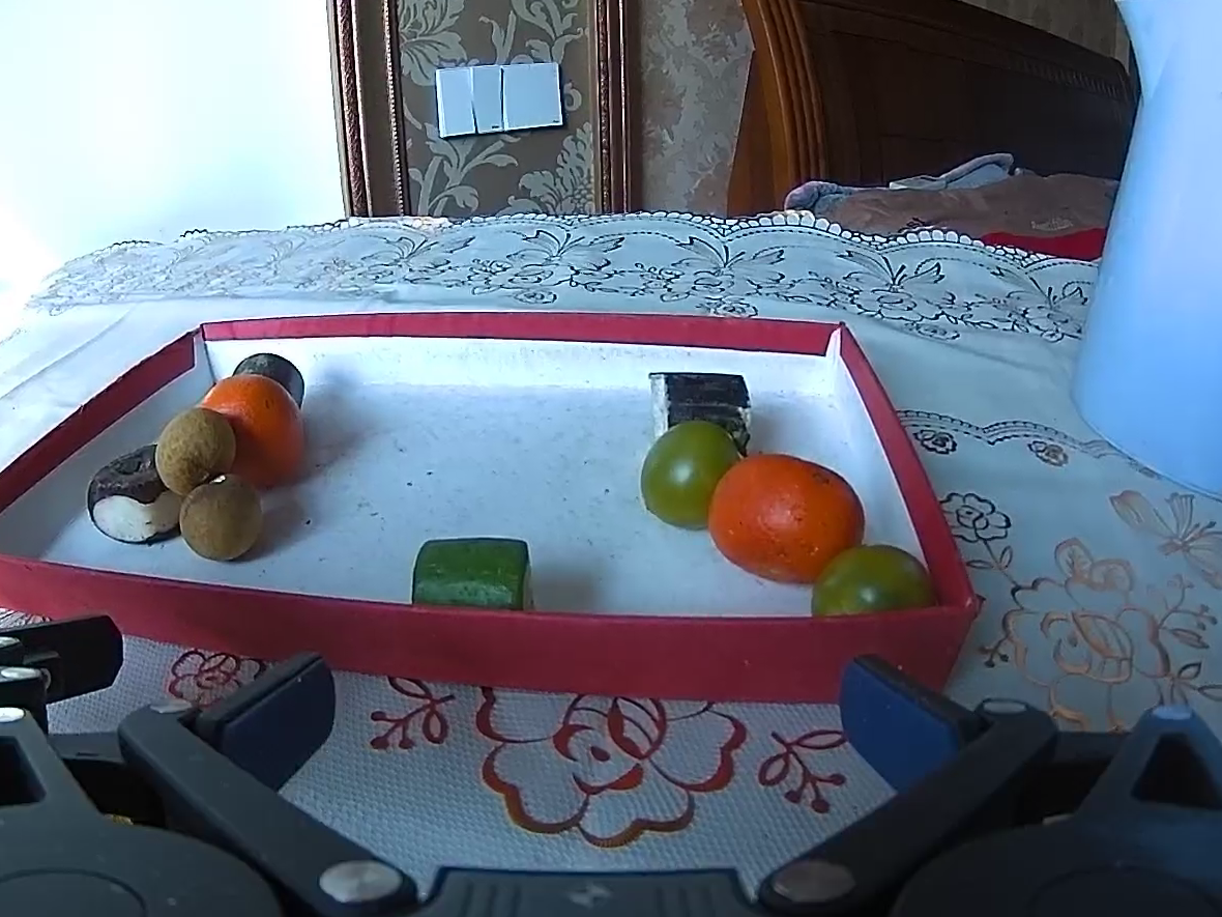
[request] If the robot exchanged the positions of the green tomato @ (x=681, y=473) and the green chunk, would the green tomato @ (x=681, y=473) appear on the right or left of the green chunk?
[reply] left
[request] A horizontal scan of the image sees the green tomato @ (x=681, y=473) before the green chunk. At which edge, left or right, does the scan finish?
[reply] left
